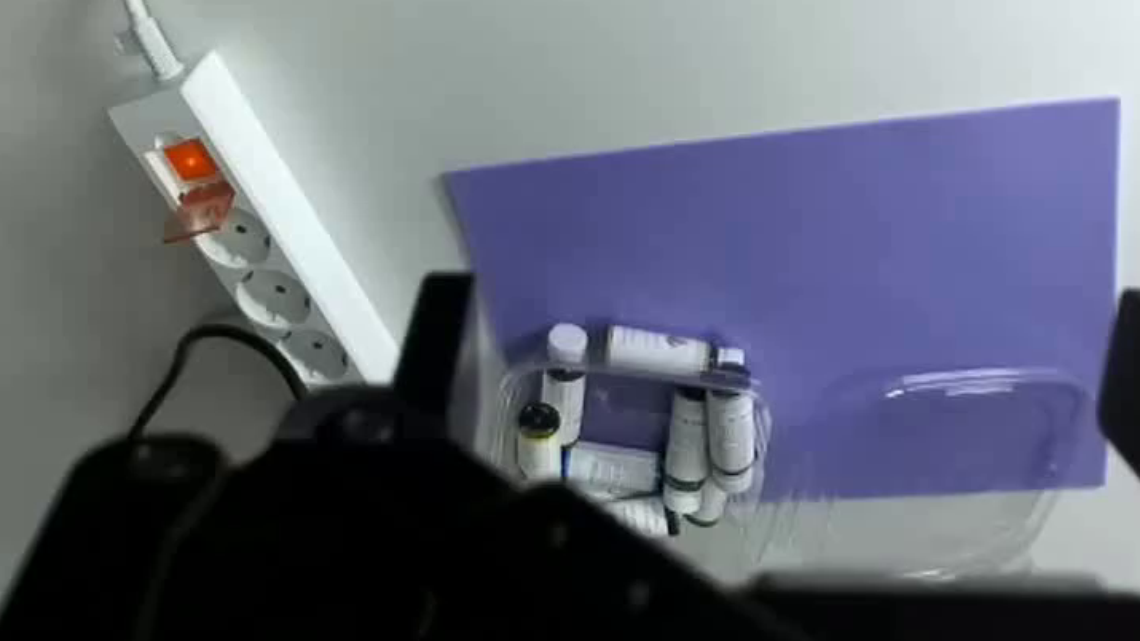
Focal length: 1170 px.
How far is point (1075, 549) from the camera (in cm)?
71.6
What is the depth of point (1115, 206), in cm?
57.2
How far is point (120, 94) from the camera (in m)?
0.60
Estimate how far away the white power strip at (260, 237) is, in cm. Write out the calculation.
Physical span ≈ 5.9 cm
Edges: (211, 268), (310, 207)
Span in pixels = √((310 − 211)² + (268 − 207)²) = 116 px
Distance = focal length × physical span ÷ span in pixels = 1170 × 5.9 ÷ 116 = 59.5 cm
